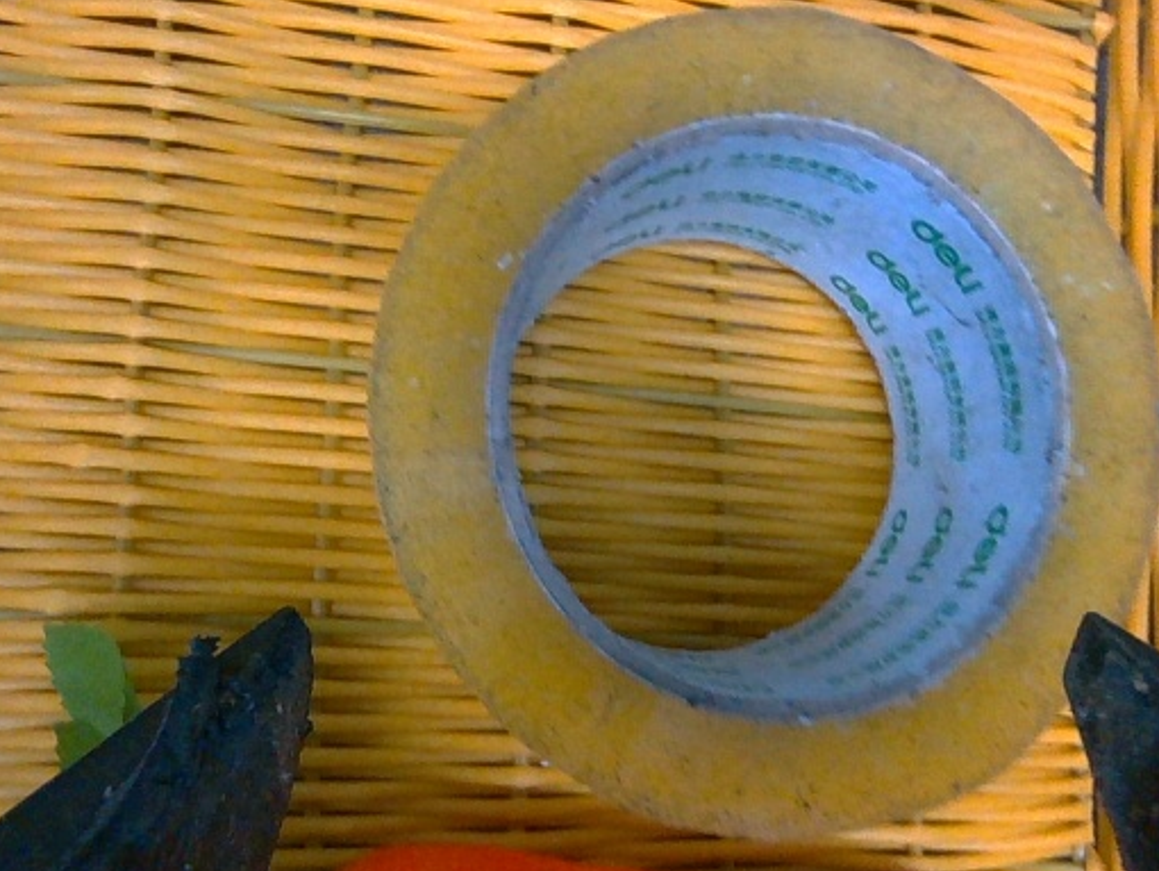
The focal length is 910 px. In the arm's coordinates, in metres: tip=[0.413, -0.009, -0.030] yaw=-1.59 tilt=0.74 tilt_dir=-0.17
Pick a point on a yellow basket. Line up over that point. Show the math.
Yellow basket: at (146, 214)
Going straight down, the gripper lands at: (659, 648)
Error right in the picture ~ -0.081 m
Error up in the picture ~ 0.070 m
Picture right, in the arm's axes = (cos(yaw), sin(yaw)) = (cos(-1.59), sin(-1.59)) = (-0.019, -1.000)
Picture up, in the arm's axes = (-sin(yaw), cos(yaw)) = (1.000, -0.019)
Move = error right * picture right + error up * picture up = -0.081 * (-0.019, -1.000) + 0.070 * (1.000, -0.019) = (0.072, 0.080) m
Target = tip + move = (0.413, -0.009) + (0.072, 0.080) = (0.485, 0.071) m
Length of the move = sqrt(0.072**2 + 0.080**2) = 0.108 m
Lined up before the move (within 0.02 m)? 0.108 >= 0.02, so no
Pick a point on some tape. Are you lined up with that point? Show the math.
Tape: at (796, 135)
Going straight down, the gripper lands at: (659, 648)
Error right in the picture ~ 0.018 m
Error up in the picture ~ 0.070 m
Picture right, in the arm's axes = (cos(yaw), sin(yaw)) = (cos(-1.59), sin(-1.59)) = (-0.019, -1.000)
Picture up, in the arm's axes = (-sin(yaw), cos(yaw)) = (1.000, -0.019)
Move = error right * picture right + error up * picture up = 0.018 * (-0.019, -1.000) + 0.070 * (1.000, -0.019) = (0.070, -0.019) m
Target = tip + move = (0.413, -0.009) + (0.070, -0.019) = (0.483, -0.028) m
Length of the move = sqrt(0.070**2 + (-0.019)**2) = 0.073 m
Lined up (within 0.02 m)? 0.073 >= 0.02, so no
